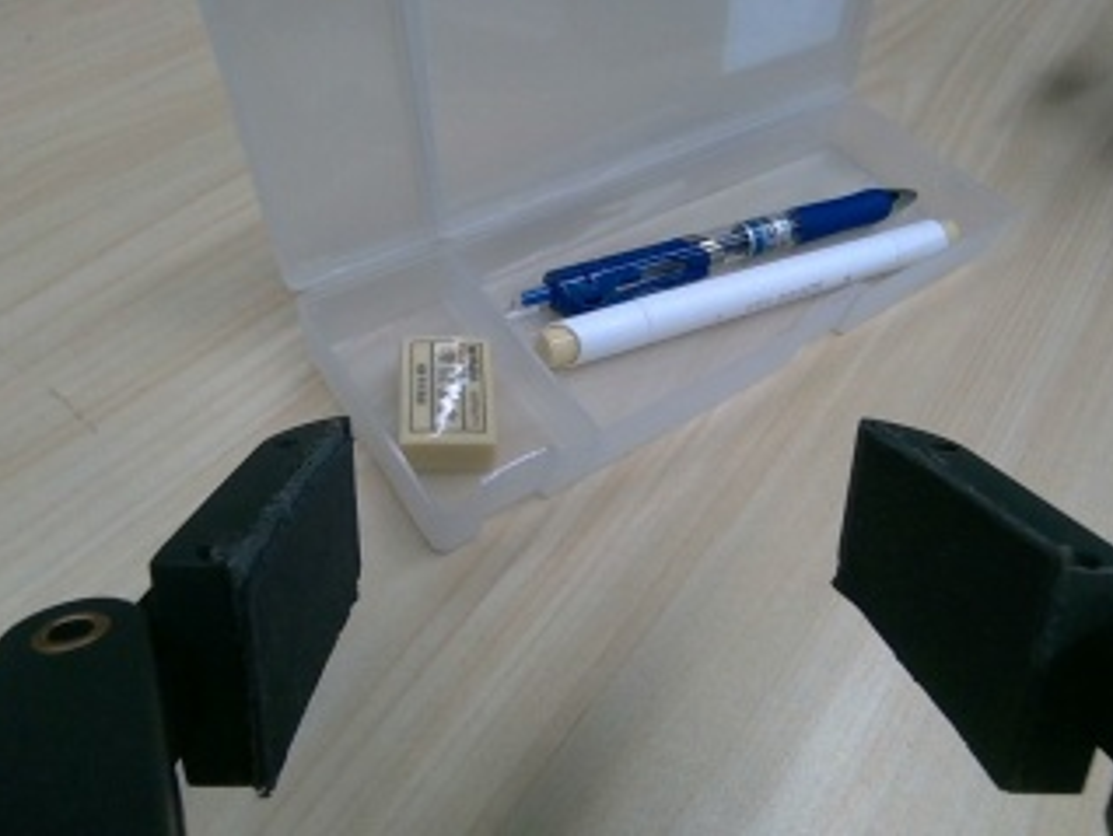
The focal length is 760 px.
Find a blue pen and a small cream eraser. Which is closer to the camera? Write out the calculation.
Blue pen: pixel (600, 285), depth ≈ 21.4 cm
Small cream eraser: pixel (446, 424), depth ≈ 17.9 cm
Compare the depths: 17.9 < 21.4
Closer to the camera: small cream eraser
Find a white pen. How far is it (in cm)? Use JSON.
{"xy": [701, 302], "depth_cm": 21.3}
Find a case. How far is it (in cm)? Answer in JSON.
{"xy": [491, 138], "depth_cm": 19.7}
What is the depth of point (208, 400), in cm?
19.1
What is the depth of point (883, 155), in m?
0.270
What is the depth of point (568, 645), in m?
0.164
